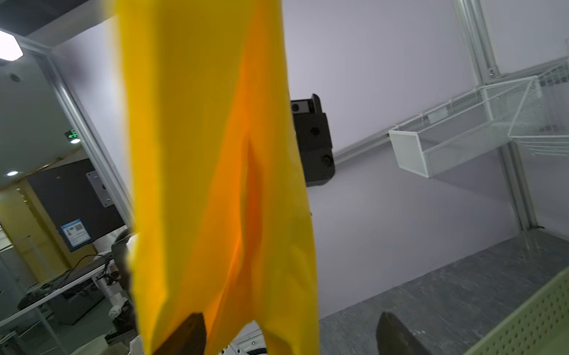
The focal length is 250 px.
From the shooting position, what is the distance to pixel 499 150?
0.674m

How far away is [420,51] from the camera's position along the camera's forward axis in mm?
648

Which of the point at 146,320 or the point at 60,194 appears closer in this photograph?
the point at 146,320

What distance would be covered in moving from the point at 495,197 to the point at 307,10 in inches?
28.07

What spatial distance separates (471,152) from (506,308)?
31.0cm

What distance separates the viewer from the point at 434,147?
518 mm

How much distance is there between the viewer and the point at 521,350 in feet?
1.256

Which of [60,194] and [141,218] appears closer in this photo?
[141,218]

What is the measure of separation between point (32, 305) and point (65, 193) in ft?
0.945

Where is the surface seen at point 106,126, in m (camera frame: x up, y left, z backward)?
(0.130, 0.494, -0.701)

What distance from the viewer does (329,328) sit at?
2.143 ft

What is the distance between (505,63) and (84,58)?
1.076m

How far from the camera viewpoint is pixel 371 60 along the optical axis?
65.3 cm

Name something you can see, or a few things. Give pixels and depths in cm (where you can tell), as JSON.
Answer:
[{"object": "napkin", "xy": [209, 165]}, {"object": "pale green basket", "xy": [544, 354], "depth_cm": 38.7}]

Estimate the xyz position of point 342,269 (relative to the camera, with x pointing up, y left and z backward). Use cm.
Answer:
(-25.9, -17.4, -72.6)

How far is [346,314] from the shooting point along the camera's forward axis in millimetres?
674

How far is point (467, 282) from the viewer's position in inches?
23.06

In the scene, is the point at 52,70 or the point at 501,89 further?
the point at 52,70
